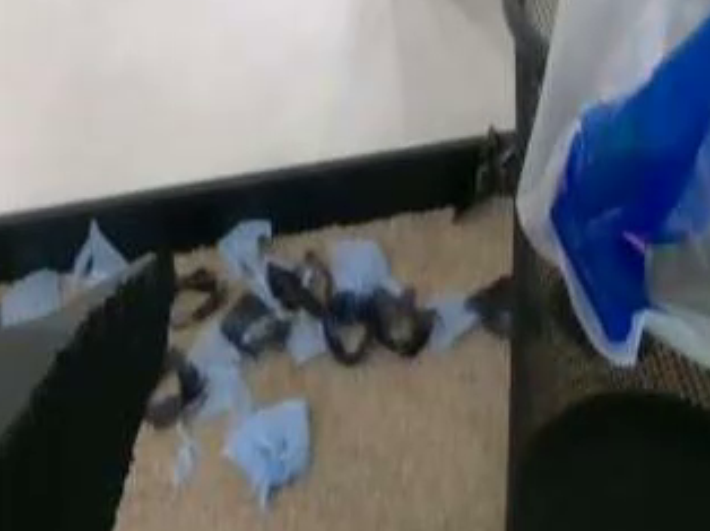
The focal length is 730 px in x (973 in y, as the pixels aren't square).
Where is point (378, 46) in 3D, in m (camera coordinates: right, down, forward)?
(0.021, -0.134, 0.605)

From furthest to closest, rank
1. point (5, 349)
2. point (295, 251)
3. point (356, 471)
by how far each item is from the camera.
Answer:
point (295, 251) > point (356, 471) > point (5, 349)

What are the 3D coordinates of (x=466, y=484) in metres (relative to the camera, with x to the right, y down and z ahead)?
(0.077, 0.111, 0.491)

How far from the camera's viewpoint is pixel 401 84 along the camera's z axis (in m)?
0.623

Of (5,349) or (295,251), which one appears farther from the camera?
(295,251)

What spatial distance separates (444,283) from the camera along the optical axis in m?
0.614

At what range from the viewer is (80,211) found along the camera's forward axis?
0.628m

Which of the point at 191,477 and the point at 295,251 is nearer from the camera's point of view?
the point at 191,477

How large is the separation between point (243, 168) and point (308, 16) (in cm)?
11.5

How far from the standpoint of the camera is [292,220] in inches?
25.78

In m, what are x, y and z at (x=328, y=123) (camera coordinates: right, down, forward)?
(-0.020, -0.091, 0.629)

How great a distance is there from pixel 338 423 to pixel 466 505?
103mm

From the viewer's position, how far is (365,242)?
63.3cm

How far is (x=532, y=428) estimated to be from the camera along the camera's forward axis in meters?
0.454

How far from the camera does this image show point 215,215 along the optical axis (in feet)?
2.115

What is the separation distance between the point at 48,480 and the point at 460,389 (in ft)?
1.538

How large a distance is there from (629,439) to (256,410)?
0.265 meters

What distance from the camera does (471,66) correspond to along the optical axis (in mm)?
625

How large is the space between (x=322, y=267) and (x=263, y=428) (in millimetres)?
137

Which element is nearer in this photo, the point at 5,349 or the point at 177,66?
the point at 5,349

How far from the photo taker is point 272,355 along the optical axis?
56.9 cm

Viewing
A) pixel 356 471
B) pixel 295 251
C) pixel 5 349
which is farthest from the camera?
pixel 295 251

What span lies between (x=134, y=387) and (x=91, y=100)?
0.521m
